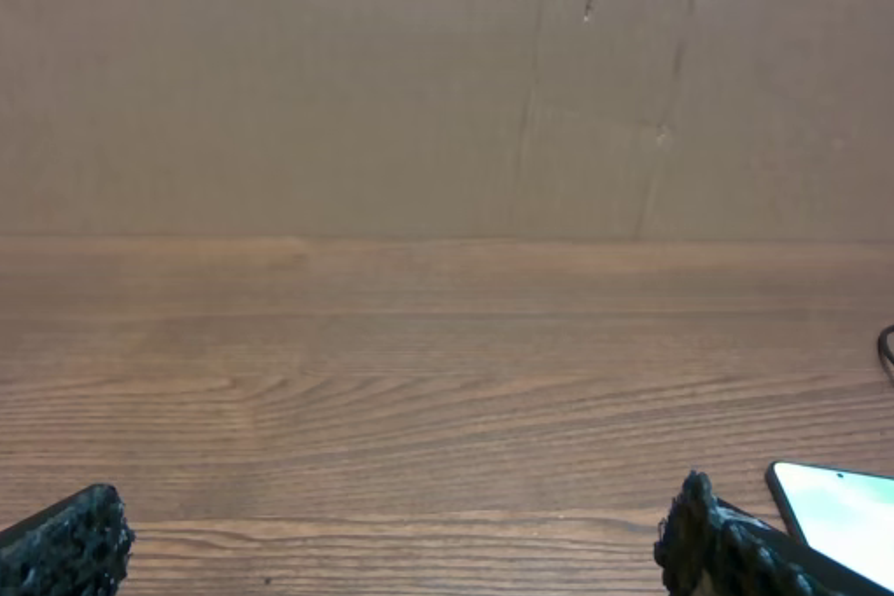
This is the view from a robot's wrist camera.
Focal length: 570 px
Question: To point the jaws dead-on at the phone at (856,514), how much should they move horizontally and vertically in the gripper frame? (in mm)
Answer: 243 mm right; 157 mm down

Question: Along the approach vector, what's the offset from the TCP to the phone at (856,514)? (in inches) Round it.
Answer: 6 in

